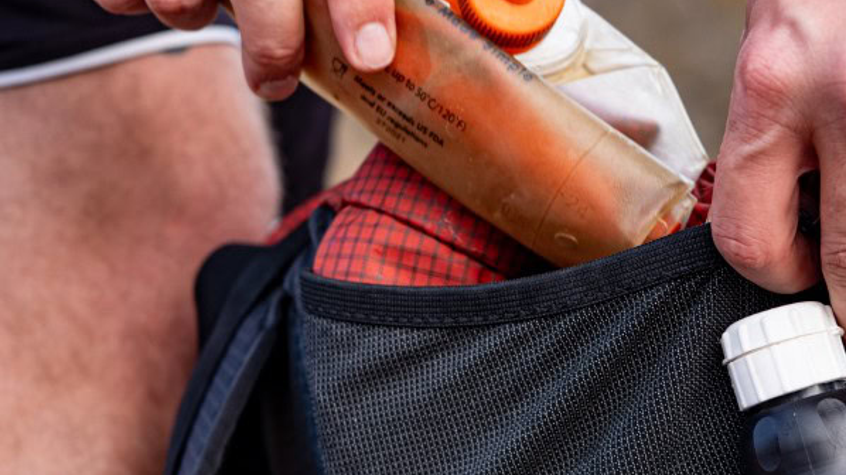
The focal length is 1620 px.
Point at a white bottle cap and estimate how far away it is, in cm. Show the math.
Position in the image: (784, 352)
Edges: (727, 369), (843, 331)
Apparent size = sqrt((843 - 727)^2 + (369 - 331)^2) = 122 px
True size ≈ 3.3 cm
Distance from the camera = focal length * true size / apparent size = 1620 * 3.3 / 122 = 43.8 cm
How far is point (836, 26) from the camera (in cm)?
42.0
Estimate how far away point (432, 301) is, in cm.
48.9
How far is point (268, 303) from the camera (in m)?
0.539
